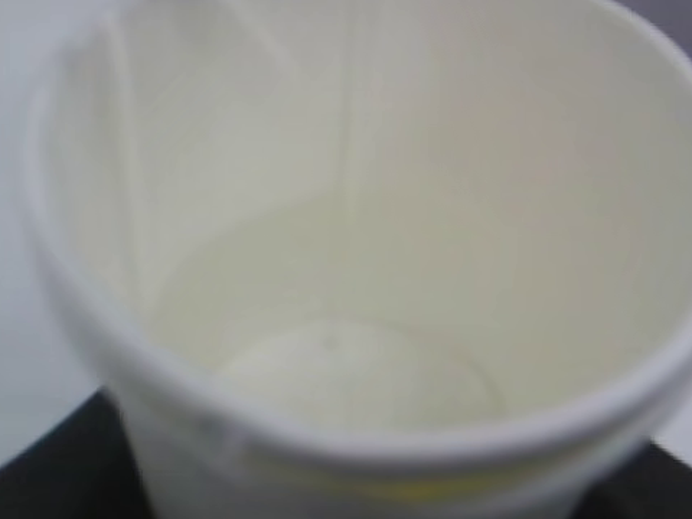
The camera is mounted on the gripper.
Q1. Please tell me the depth of the spot at pixel column 54, row 346 as seen from the camera. No need to be exact.
A1. 24cm

Q2. depth of the spot at pixel column 25, row 16
No need to be exact.
A2. 47cm

Q3. I want the one farther from the camera, the spot at pixel column 16, row 385 or the spot at pixel column 10, row 176.
A3. the spot at pixel column 10, row 176

Q4. Out of the spot at pixel column 7, row 222 and the spot at pixel column 25, row 349, which one is the farther away?
A4. the spot at pixel column 7, row 222

Q5. i need the depth for the spot at pixel column 12, row 346
No need to be exact.
A5. 24cm

